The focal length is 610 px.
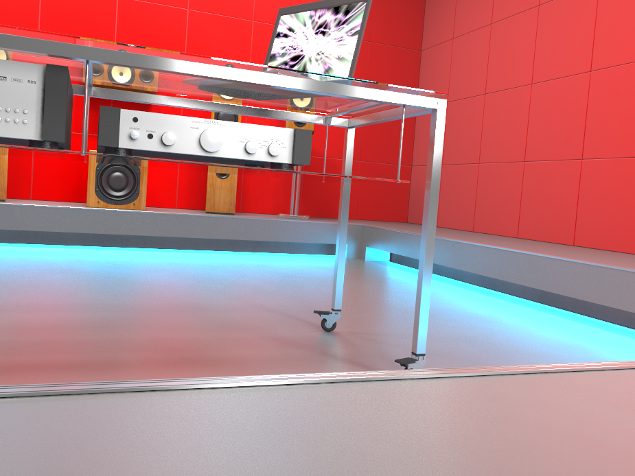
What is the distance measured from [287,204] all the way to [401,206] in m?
1.05

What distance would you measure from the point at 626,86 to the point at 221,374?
280 centimetres

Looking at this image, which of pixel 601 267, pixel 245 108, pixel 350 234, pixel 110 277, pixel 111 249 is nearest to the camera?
pixel 245 108

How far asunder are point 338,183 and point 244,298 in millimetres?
2785

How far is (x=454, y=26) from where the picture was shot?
4780mm

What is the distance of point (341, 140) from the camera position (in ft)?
16.7

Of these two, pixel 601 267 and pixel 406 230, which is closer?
pixel 601 267

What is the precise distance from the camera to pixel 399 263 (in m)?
4.21

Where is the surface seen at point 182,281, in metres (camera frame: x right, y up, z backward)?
(-0.61, -0.20, -2.75)

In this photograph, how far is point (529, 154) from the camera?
12.7ft

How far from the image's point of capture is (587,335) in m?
2.18

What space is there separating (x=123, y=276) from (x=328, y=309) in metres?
1.03

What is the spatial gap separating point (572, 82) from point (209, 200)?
8.03 feet

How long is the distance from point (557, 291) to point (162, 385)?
7.41 ft

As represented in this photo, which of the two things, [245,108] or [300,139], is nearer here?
[300,139]

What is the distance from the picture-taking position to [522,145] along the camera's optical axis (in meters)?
3.96

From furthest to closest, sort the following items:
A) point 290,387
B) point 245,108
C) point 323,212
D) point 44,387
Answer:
point 323,212 > point 245,108 > point 290,387 > point 44,387

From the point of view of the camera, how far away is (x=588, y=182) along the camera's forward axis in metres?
3.41

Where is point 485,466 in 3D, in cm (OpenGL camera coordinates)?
(12, -16, -43)

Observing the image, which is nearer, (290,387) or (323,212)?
(290,387)

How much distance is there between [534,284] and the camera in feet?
8.64

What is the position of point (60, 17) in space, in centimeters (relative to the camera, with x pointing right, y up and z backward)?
(-180, 154, -427)

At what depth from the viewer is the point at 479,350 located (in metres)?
1.84
